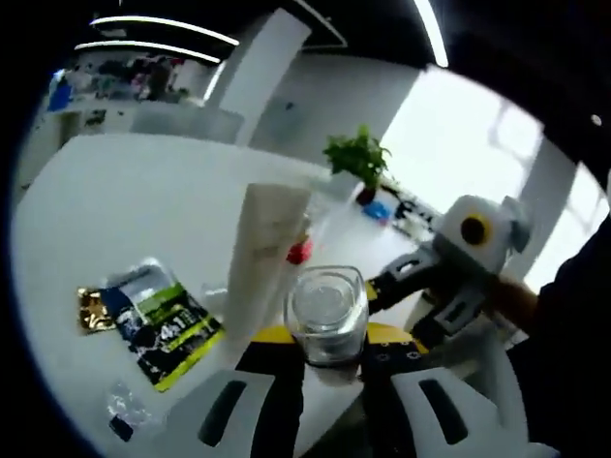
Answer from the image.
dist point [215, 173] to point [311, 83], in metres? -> 2.780 metres
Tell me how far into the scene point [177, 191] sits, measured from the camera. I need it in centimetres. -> 41.9 centimetres
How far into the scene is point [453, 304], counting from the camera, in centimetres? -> 12.1 centimetres
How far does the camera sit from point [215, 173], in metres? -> 0.597 metres
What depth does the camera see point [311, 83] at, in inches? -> 98.9 inches
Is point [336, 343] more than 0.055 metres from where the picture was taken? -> Yes
